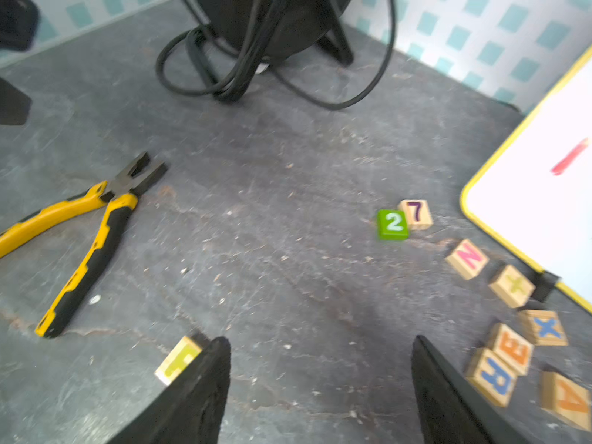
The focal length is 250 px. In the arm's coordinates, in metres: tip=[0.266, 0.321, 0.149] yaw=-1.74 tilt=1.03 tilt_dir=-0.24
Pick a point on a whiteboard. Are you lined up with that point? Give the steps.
Whiteboard: pixel (584, 213)
Spot straight below the gripper: (303, 371)
Gap right in the picture ~ 0.255 m
Gap up in the picture ~ 0.119 m
Picture right, in the arm's axes = (cos(yaw), sin(yaw)) = (cos(-1.74), sin(-1.74)) = (-0.168, -0.986)
Picture up, in the arm's axes = (-sin(yaw), cos(yaw)) = (0.986, -0.168)
Move = gap right * picture right + gap up * picture up = 0.255 * (-0.168, -0.986) + 0.119 * (0.986, -0.168) = (0.074, -0.271) m
Target = tip + move = (0.266, 0.321) + (0.074, -0.271) = (0.340, 0.050) m
Distance to move = sqrt(0.074**2 + (-0.271)**2) = 0.281 m
Lined up (within 0.02 m)? 0.281 >= 0.02, so no
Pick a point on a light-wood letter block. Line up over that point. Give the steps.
Light-wood letter block: pixel (493, 378)
Spot straight below the gripper: (303, 371)
Gap right in the picture ~ 0.164 m
Gap up in the picture ~ -0.004 m
Picture right, in the arm's axes = (cos(yaw), sin(yaw)) = (cos(-1.74), sin(-1.74)) = (-0.168, -0.986)
Picture up, in the arm's axes = (-sin(yaw), cos(yaw)) = (0.986, -0.168)
Move = gap right * picture right + gap up * picture up = 0.164 * (-0.168, -0.986) + (-0.004) * (0.986, -0.168) = (-0.031, -0.161) m
Target = tip + move = (0.266, 0.321) + (-0.031, -0.161) = (0.235, 0.160) m
Distance to move = sqrt((-0.031)**2 + (-0.161)**2) = 0.164 m
Lined up before the move (within 0.02 m)? 0.164 >= 0.02, so no
